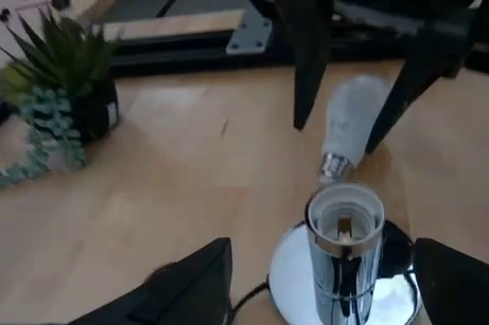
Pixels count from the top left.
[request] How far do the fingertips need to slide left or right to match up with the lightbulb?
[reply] right: 39 millimeters
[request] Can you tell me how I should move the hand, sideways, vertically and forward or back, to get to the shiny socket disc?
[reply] right: 50 millimeters, then down: 73 millimeters, then forward: 66 millimeters
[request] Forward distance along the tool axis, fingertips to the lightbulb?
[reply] about 164 millimeters
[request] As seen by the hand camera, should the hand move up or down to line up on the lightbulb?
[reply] up
